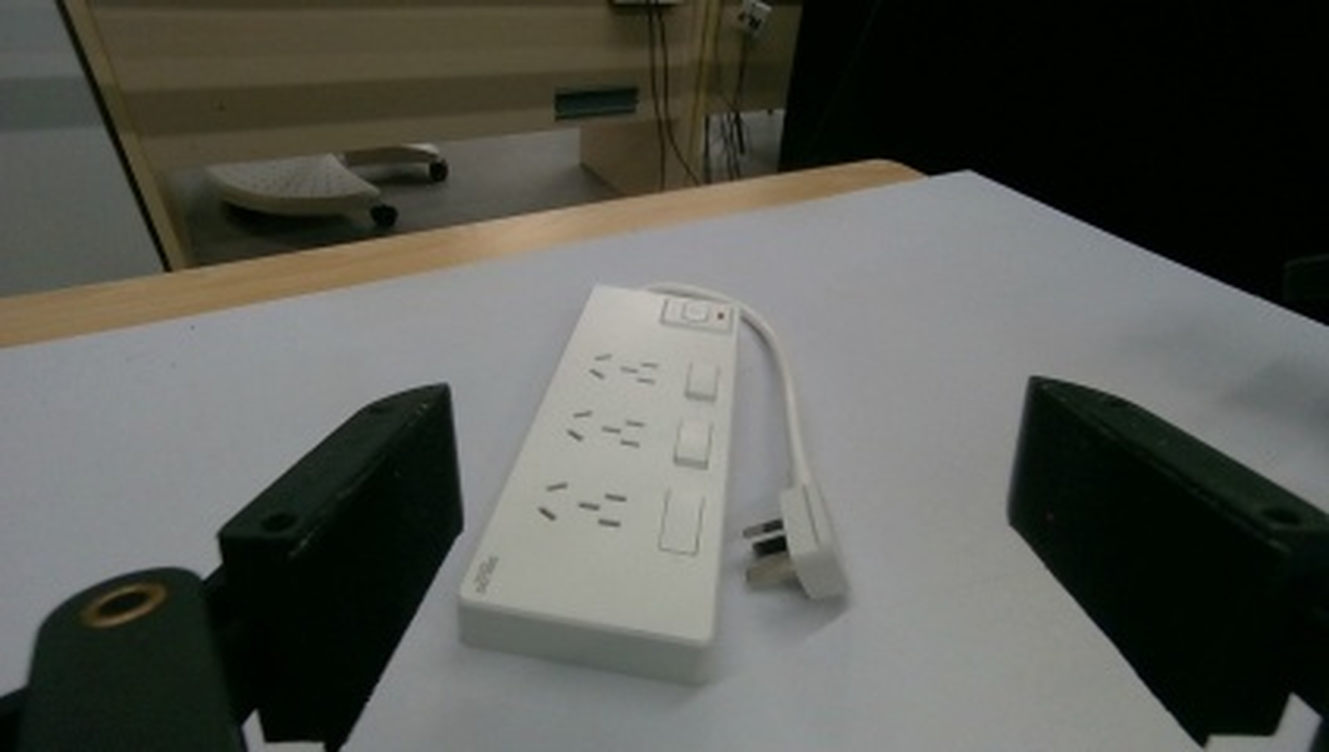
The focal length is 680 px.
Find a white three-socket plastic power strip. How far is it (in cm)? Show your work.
Position in the image: (619, 471)
Edge pixels: (518, 460), (725, 494)
Apparent size = sqrt((725 - 518)^2 + (494 - 460)^2) = 210 px
Actual size: about 8.4 cm
Distance = focal length * actual size / apparent size = 680 * 8.4 / 210 = 27.2 cm
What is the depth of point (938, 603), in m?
0.268
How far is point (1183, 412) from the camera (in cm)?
38.8
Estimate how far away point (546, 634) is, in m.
0.226
